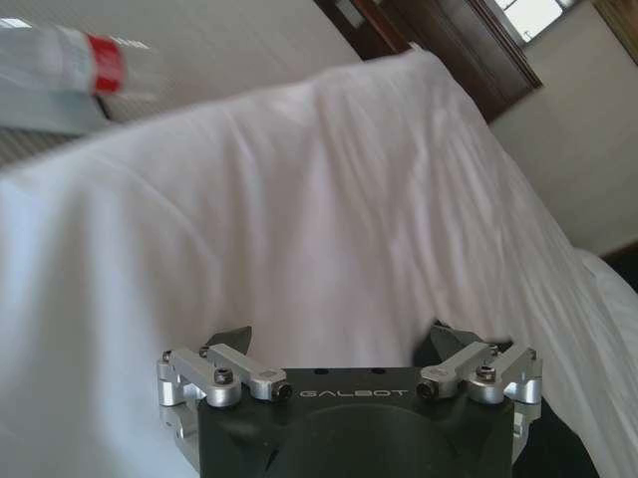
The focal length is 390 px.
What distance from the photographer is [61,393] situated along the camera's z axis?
0.137m

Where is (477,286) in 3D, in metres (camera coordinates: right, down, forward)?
(0.201, 0.054, 0.506)

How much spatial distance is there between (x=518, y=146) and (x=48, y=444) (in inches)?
142.87

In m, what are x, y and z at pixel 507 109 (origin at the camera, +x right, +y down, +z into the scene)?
(1.299, -0.942, 2.717)

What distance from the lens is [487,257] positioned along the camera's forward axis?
1.914ft

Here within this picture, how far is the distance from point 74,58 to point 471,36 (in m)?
2.808

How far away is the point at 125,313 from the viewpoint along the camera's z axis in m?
0.164

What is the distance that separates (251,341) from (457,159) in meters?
0.712

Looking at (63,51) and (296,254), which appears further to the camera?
(63,51)

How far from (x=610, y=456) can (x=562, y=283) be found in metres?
0.421

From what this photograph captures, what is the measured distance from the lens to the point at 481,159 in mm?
935

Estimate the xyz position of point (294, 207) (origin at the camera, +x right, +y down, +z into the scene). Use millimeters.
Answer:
(-20, -28, 298)

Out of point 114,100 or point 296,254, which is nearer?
point 296,254

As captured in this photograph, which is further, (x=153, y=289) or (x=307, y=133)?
(x=307, y=133)

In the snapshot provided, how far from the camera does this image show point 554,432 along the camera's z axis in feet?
1.457

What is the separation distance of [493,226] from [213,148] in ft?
1.916

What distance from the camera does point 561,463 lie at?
424 millimetres

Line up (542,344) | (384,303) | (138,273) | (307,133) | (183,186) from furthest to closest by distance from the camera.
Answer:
(542,344) > (307,133) > (384,303) > (183,186) > (138,273)

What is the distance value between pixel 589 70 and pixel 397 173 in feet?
10.457

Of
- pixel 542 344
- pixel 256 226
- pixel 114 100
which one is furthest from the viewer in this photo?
pixel 542 344

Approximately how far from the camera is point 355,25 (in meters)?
2.899

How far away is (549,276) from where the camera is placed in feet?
2.762

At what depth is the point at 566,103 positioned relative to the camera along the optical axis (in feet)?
9.723
